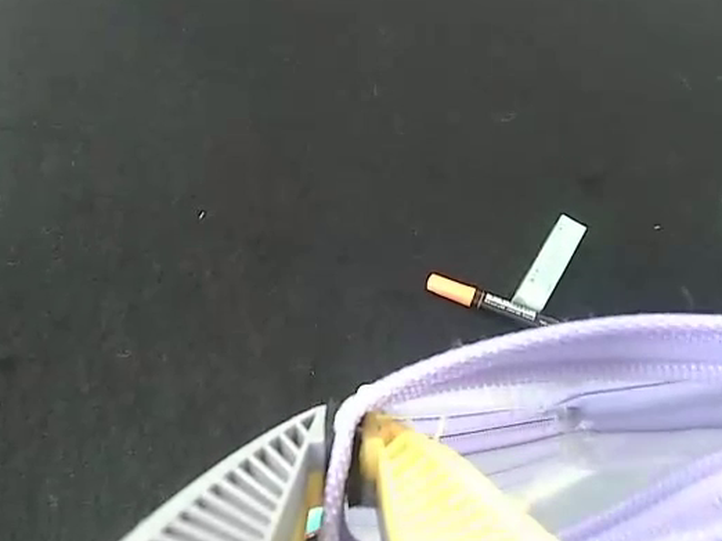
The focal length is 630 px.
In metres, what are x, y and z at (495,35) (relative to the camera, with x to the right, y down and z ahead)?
(0.086, -0.151, 0.401)

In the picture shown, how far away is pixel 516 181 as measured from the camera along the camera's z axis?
0.365 m

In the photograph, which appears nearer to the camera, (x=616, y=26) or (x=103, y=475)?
(x=103, y=475)

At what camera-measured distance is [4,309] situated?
0.312 metres

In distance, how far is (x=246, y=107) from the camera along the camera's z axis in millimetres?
364

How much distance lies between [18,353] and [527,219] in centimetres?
27.3

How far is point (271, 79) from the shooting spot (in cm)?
37.2

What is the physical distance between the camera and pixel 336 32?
1.276 ft

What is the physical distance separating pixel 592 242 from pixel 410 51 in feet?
0.527

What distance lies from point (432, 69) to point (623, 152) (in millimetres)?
126

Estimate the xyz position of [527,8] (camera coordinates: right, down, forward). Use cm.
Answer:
(10.9, -17.2, 41.1)

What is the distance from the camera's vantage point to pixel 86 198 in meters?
0.335

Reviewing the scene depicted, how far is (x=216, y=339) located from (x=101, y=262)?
2.85 inches

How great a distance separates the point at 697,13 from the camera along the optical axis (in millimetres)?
425

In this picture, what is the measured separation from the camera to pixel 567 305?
34.1 cm

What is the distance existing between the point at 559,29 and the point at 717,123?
0.116 m

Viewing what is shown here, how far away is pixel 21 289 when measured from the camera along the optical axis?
316mm

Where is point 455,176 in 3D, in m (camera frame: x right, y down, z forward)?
(0.055, -0.054, 0.362)

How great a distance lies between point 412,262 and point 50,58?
0.237 meters
